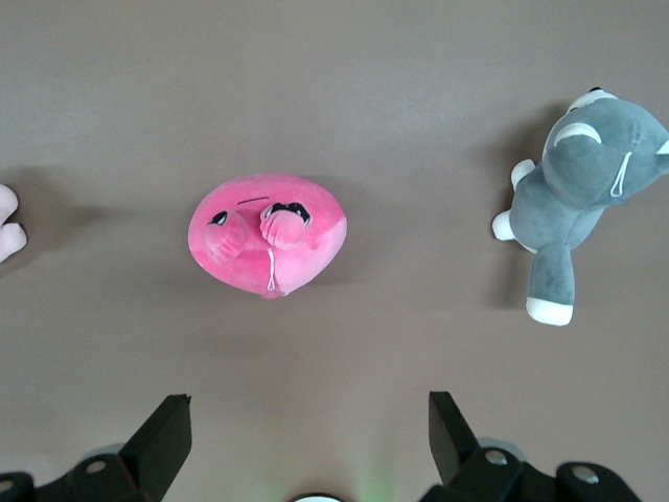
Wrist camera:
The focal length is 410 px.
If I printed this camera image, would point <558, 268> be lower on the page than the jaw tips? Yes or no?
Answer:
no
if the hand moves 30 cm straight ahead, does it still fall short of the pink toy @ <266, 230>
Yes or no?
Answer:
no
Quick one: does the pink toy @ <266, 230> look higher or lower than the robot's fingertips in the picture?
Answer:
higher
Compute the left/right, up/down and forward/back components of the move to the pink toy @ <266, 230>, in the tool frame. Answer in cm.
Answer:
5.5 left, 5.4 up, 23.3 forward
